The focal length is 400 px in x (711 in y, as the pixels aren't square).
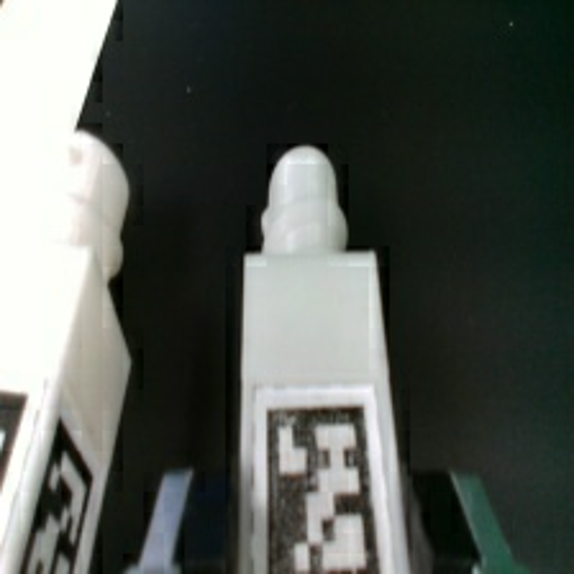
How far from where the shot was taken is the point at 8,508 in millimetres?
72

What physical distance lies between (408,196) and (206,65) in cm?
8.3

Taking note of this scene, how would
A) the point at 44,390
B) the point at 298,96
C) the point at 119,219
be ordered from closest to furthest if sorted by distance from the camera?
the point at 44,390, the point at 119,219, the point at 298,96

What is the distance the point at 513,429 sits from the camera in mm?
114

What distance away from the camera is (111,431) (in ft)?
0.335

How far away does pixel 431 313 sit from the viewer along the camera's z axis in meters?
0.125

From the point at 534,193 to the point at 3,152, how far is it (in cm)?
18.5

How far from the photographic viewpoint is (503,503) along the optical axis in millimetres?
107

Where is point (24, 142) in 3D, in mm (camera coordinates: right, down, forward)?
(-93, -28, 142)

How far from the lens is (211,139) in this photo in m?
0.147

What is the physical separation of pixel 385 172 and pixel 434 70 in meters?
0.040

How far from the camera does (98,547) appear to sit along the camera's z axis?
0.099m

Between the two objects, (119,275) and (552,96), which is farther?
(552,96)

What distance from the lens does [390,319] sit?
124mm

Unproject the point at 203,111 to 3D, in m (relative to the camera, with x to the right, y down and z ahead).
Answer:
(-0.033, -0.036, 0.151)

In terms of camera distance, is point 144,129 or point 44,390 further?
point 144,129

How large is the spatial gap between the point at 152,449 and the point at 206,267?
3.6 cm

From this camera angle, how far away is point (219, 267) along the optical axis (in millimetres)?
128

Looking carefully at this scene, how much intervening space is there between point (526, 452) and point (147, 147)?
0.431 feet

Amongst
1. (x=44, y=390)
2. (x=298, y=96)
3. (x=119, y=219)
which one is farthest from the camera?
(x=298, y=96)

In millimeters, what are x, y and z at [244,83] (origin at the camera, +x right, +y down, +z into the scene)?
(-18, -44, 158)

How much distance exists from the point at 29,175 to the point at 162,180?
1.72 inches

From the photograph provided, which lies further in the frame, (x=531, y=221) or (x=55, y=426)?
(x=531, y=221)
